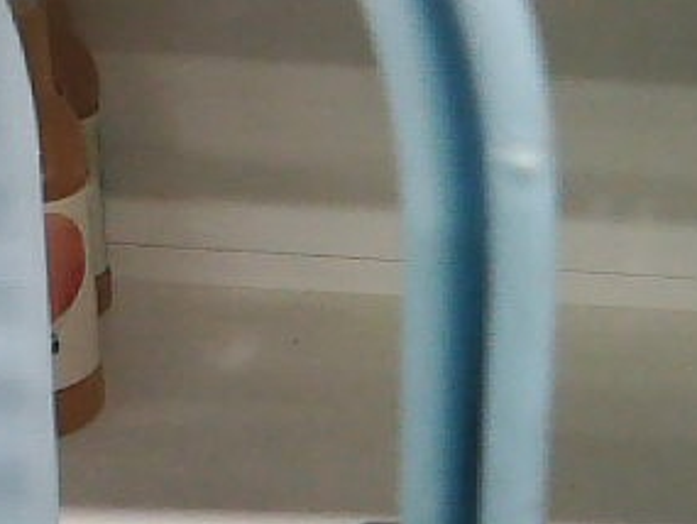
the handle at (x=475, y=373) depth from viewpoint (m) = 0.083
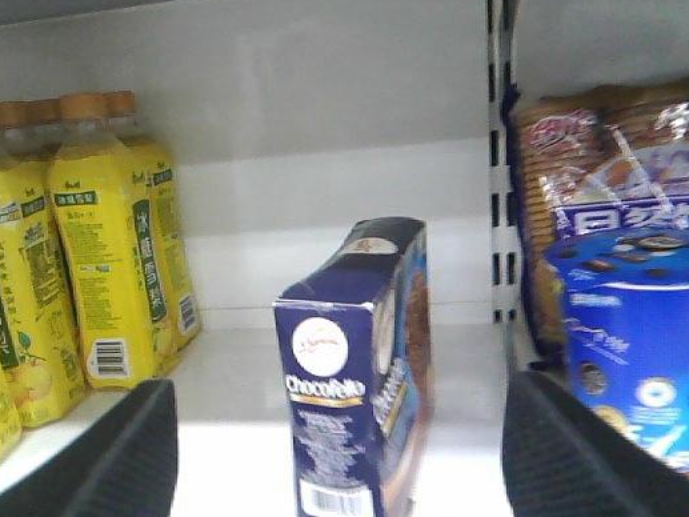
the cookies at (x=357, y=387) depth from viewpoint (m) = 0.260
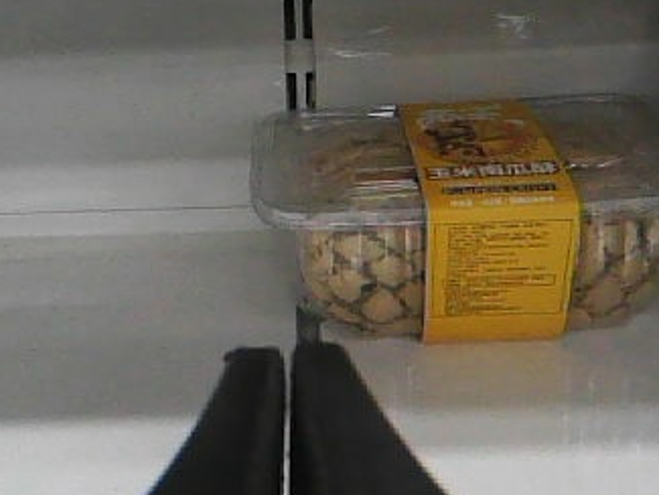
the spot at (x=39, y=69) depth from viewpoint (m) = 0.615
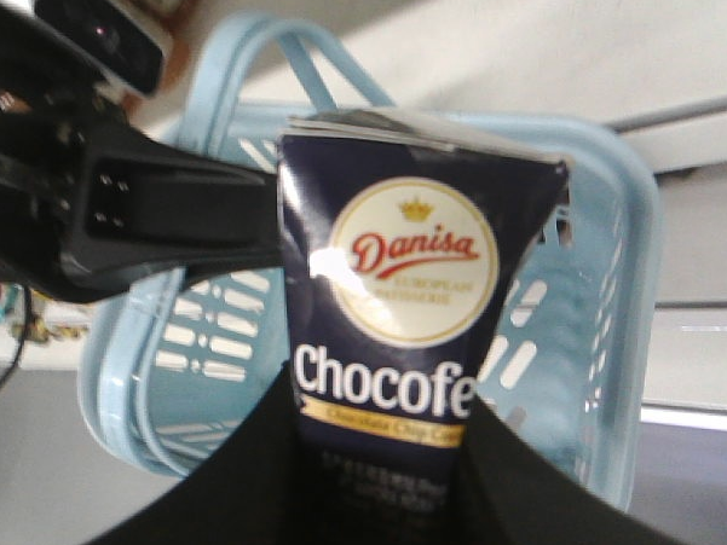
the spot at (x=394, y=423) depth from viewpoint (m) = 0.084
